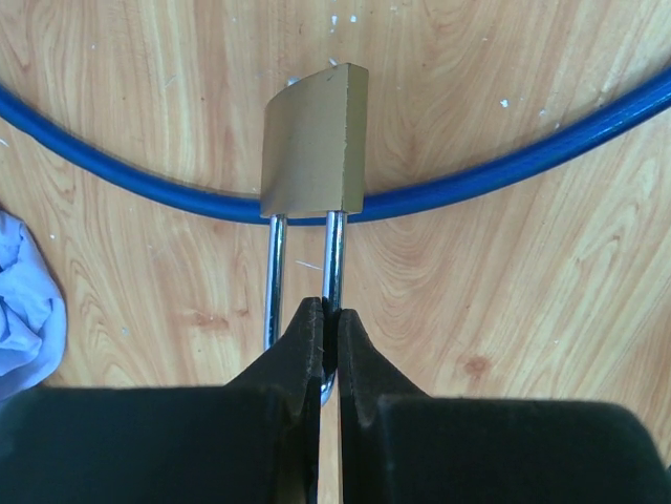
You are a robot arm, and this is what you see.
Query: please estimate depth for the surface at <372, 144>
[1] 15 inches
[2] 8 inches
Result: [2]
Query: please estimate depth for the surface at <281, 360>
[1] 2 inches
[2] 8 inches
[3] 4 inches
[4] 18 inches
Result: [3]
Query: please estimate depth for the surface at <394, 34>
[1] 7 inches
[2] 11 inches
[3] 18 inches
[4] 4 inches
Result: [1]
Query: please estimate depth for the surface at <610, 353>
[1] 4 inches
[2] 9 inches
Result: [2]
